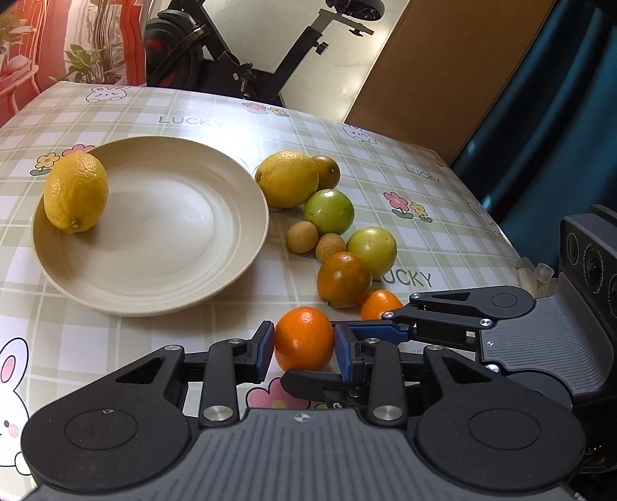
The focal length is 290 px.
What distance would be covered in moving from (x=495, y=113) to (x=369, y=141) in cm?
38.9

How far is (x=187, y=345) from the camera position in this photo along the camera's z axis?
0.544 ft

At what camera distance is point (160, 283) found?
180 millimetres

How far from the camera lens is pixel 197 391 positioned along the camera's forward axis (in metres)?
0.150

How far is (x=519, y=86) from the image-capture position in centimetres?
45.5

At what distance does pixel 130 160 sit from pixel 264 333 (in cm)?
22.0

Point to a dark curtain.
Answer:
(559,116)

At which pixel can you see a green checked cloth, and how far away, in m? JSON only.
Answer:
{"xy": [193, 112], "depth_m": 0.351}

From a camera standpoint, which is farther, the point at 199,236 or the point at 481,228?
the point at 481,228

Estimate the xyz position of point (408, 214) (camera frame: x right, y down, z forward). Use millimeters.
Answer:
(143, -62, 369)

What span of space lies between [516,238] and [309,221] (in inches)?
21.61

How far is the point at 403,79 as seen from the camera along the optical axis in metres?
0.575

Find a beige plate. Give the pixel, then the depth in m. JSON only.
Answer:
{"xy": [154, 278], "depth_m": 0.181}

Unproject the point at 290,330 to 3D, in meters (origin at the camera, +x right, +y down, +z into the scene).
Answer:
(-0.007, 0.038, 0.155)

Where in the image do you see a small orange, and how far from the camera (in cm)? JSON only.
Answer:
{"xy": [305, 339], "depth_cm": 15.0}

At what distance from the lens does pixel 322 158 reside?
29.5 cm

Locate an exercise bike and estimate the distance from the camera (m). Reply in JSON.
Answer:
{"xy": [247, 69], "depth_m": 0.778}

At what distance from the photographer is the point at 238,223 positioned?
0.232 m

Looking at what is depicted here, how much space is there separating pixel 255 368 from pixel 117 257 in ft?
0.477

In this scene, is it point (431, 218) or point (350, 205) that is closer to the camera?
point (350, 205)

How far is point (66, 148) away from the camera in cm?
22.2

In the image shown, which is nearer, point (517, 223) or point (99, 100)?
point (99, 100)
